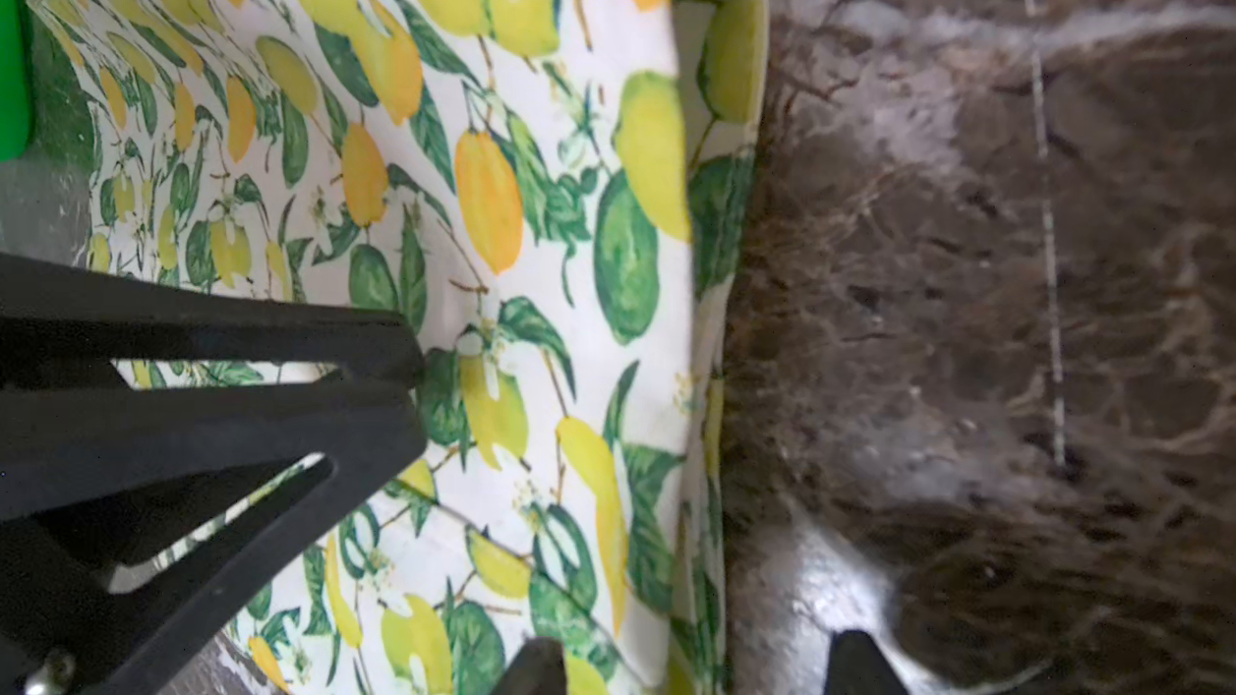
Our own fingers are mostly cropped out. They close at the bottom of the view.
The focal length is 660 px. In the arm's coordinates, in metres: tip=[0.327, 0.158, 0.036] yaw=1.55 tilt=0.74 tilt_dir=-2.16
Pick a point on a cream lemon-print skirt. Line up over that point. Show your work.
Cream lemon-print skirt: at (419, 54)
Going straight down, the gripper lands at: (778, 594)
Offset right in the image ≈ -0.061 m
Offset up in the image ≈ 0.088 m
Image right, in the arm's axes = (cos(yaw), sin(yaw)) = (cos(1.55), sin(1.55)) = (0.021, 1.000)
Image up, in the arm's axes = (-sin(yaw), cos(yaw)) = (-1.000, 0.021)
Move = offset right × image right + offset up × image up = -0.061 × (0.021, 1.000) + 0.088 × (-1.000, 0.021) = (-0.089, -0.059) m
New position = tip + move = (0.327, 0.158) + (-0.089, -0.059) = (0.238, 0.099) m
Length of the move = √((-0.089)² + (-0.059)²) = 0.107 m
Lined up before the move (within 0.02 m)? 0.107 ≥ 0.02, so no
